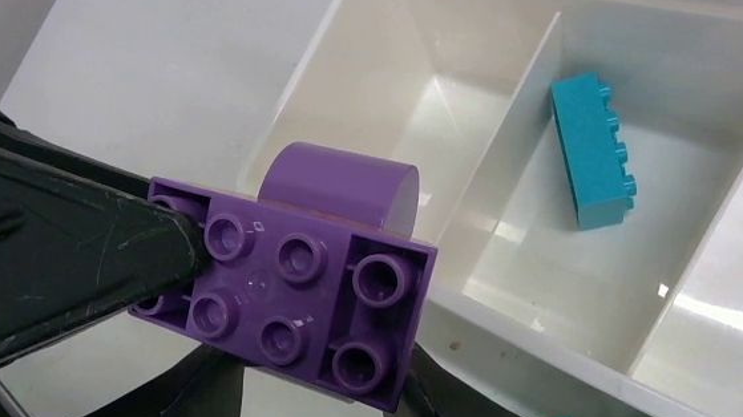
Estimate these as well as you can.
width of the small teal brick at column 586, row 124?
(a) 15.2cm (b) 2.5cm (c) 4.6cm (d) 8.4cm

(b)

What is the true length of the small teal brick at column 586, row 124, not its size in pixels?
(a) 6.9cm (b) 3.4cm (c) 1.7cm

(a)

